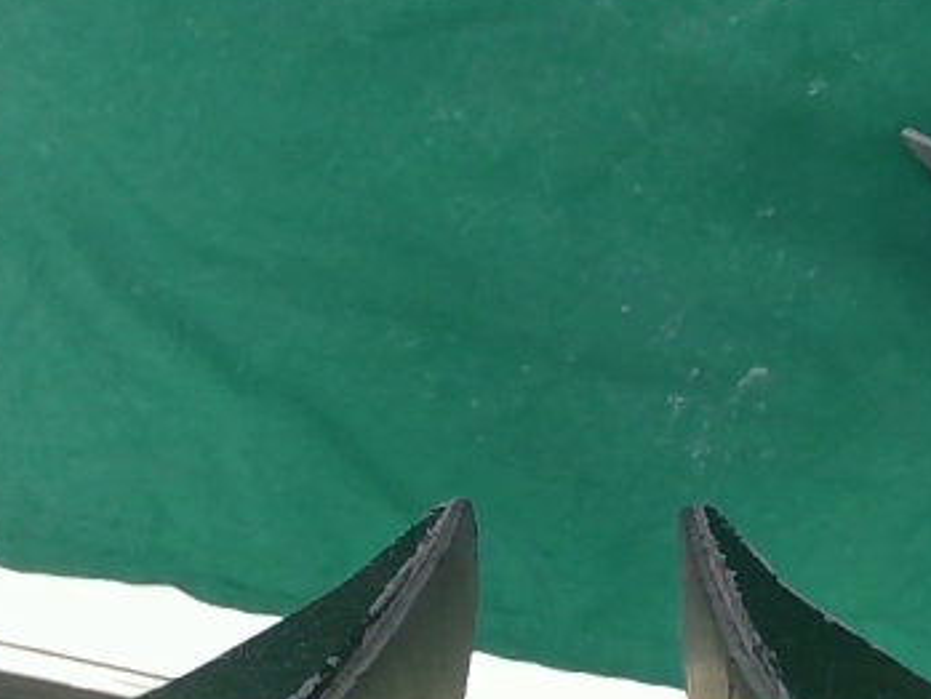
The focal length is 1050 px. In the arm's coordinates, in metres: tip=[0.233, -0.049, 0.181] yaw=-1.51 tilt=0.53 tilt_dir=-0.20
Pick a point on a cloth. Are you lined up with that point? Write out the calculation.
Cloth: pixel (441, 108)
Spot straight below the gripper: (521, 249)
Offset right in the image ≈ -0.021 m
Offset up in the image ≈ 0.039 m
Image right, in the arm's axes = (cos(yaw), sin(yaw)) = (cos(-1.51), sin(-1.51)) = (0.061, -0.998)
Image up, in the arm's axes = (-sin(yaw), cos(yaw)) = (0.998, 0.061)
Move = offset right * image right + offset up * image up = -0.021 * (0.061, -0.998) + 0.039 * (0.998, 0.061) = (0.038, 0.023) m
Target = tip + move = (0.233, -0.049) + (0.038, 0.023) = (0.271, -0.026) m
Length of the move = sqrt(0.038^2 + 0.023^2) = 0.044 m
Lined up (within 0.02 m)? 0.044 >= 0.02, so no
